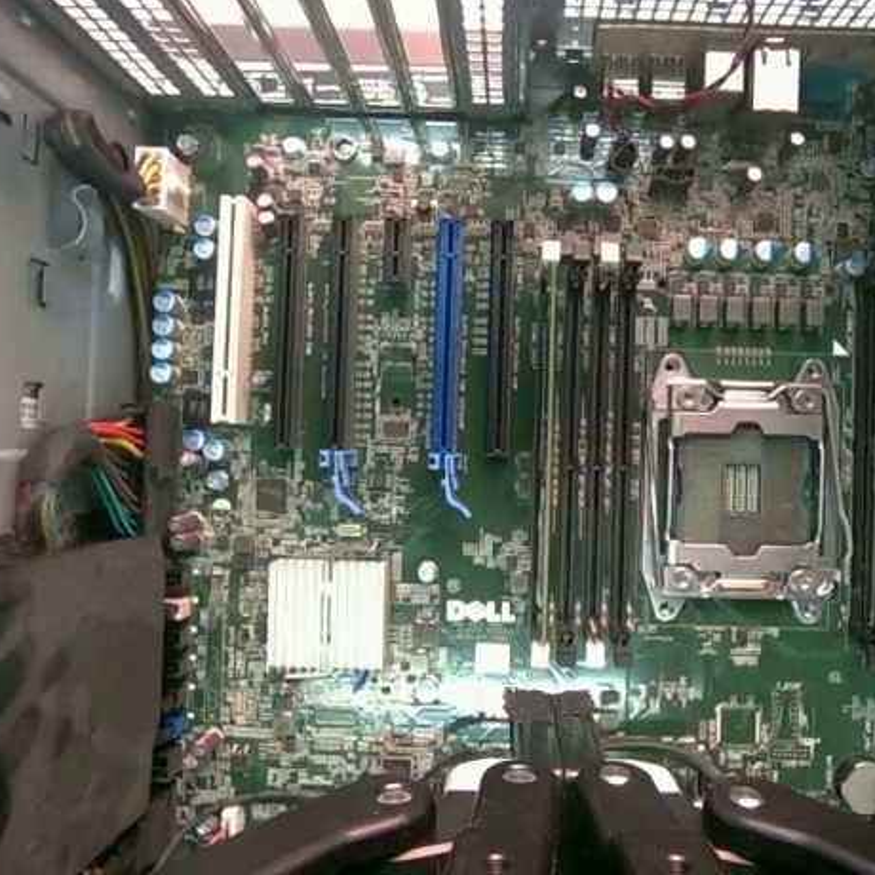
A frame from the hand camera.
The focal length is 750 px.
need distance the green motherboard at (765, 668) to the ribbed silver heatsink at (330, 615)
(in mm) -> 170
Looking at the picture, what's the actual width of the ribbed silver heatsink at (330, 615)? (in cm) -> 4.4
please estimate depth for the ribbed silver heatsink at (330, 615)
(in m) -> 0.283
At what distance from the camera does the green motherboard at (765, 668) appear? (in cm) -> 29.2
